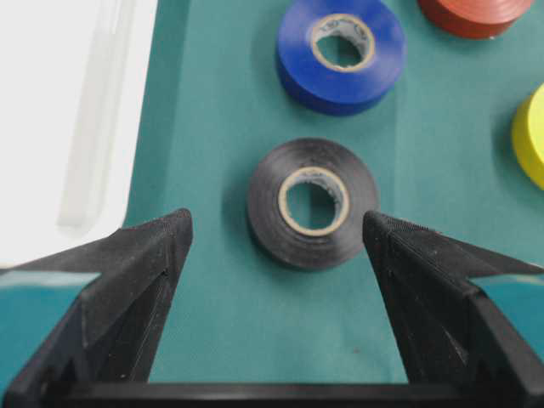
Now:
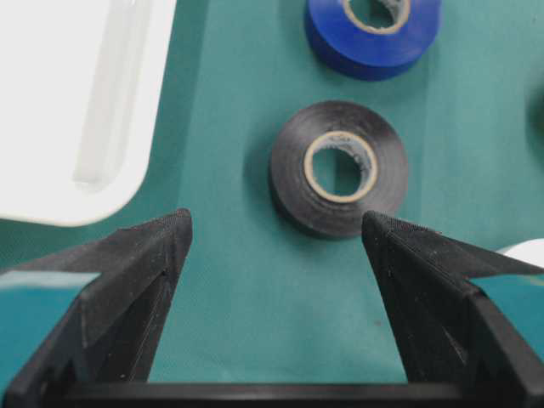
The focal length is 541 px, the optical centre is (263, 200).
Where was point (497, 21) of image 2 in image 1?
[460, 54]
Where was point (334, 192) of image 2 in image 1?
[308, 226]
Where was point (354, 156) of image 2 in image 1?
[327, 190]
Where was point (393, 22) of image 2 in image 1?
[361, 59]
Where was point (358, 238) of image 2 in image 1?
[334, 269]
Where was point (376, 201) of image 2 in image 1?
[349, 234]
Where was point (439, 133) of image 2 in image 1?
[409, 164]
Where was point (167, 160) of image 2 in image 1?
[147, 201]
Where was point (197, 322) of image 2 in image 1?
[181, 357]
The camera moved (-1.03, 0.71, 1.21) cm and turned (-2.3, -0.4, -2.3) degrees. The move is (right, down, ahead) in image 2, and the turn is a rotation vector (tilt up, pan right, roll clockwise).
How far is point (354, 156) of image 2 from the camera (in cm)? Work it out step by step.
In image 1: (327, 190)
Lens distortion: small
With the camera's turn undone = (327, 190) rotated by (2.3, 0.4, 2.3) degrees = (332, 171)
Disparity in x = 332 − 354 = -22 px
Pixels from centre = 332 − 263 = 69 px
Depth = (focal length × move right − pixels from centre × move ahead) / disparity = (541 × (-1.03) − 69 × 1.21) / (-22) = (-557.23 − 83.49) / (-22) = -640.72 / (-22) = 29.1 cm
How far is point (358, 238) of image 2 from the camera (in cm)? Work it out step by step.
In image 1: (334, 269)
Lens distortion: small
With the camera's turn undone = (334, 269) rotated by (2.3, 0.4, 2.3) degrees = (335, 250)
Disparity in x = 335 − 358 = -23 px
Pixels from centre = 335 − 263 = 72 px
Depth = (focal length × move right − pixels from centre × move ahead) / disparity = (541 × (-1.03) − 72 × 1.21) / (-23) = (-557.23 − 87.12) / (-23) = -644.35 / (-23) = 28.0 cm
